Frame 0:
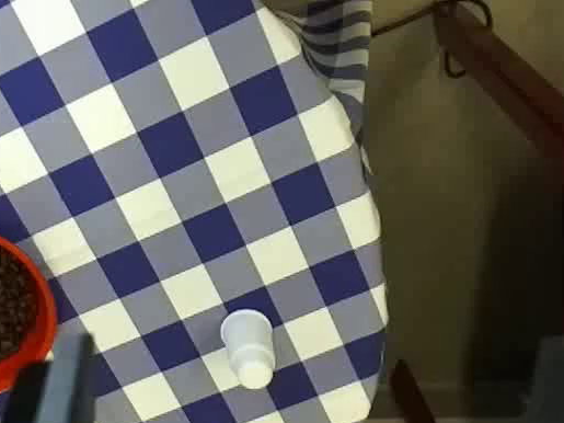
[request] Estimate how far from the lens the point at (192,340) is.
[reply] 71.3 cm
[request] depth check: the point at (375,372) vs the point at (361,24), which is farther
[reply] the point at (361,24)
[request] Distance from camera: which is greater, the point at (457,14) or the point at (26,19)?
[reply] the point at (457,14)
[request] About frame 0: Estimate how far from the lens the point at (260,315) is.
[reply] 70.8 cm
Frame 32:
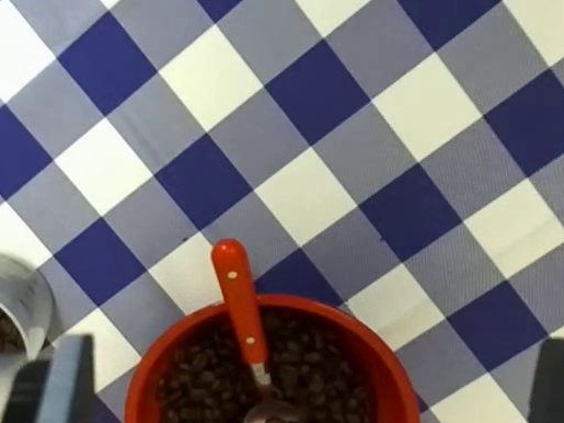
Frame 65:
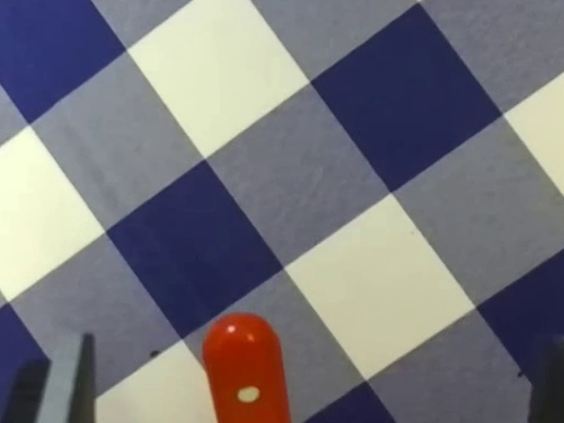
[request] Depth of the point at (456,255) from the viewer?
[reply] 25.9 cm
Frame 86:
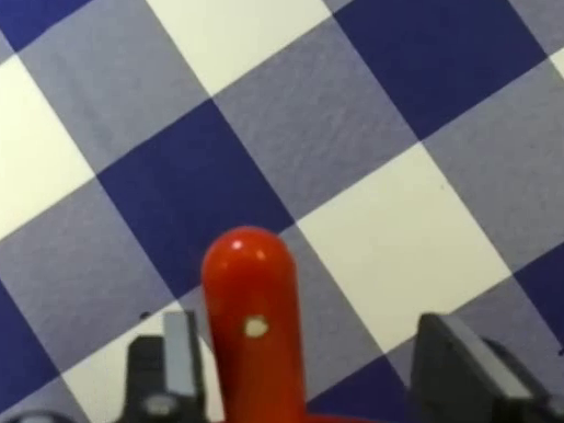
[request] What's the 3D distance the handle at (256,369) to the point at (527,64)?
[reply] 13.1 cm
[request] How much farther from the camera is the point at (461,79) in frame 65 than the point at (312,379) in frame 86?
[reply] 3.5 cm
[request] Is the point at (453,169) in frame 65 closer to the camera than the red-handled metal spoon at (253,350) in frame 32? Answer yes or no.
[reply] yes
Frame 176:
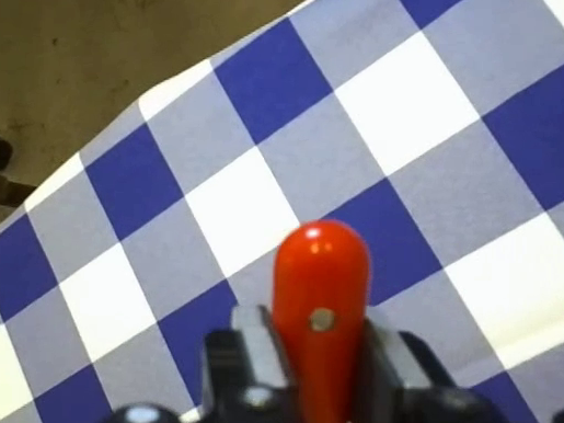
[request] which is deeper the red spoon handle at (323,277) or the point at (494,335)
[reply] the point at (494,335)
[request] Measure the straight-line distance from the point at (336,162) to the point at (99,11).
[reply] 119.9 cm
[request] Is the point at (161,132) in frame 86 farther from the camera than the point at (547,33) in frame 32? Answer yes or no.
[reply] no
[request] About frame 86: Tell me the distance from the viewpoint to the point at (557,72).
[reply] 23.4 cm
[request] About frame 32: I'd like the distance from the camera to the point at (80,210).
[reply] 46.8 cm
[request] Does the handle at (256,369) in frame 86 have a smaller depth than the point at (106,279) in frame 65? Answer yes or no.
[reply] yes
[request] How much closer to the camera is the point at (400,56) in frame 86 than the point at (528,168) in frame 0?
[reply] 125.8 cm
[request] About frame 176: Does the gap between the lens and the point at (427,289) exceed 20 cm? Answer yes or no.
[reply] yes
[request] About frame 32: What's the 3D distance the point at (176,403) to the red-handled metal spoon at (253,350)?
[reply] 7.2 cm
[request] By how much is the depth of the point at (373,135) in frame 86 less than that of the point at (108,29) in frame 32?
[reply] 21.3 cm
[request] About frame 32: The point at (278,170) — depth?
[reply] 46.5 cm
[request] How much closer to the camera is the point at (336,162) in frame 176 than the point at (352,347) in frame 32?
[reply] 12.1 cm
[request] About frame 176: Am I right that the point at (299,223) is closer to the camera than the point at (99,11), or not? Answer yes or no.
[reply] yes
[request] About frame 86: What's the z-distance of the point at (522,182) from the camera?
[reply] 23.1 cm
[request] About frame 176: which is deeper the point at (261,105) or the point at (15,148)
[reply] the point at (15,148)
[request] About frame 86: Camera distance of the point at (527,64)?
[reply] 23.4 cm
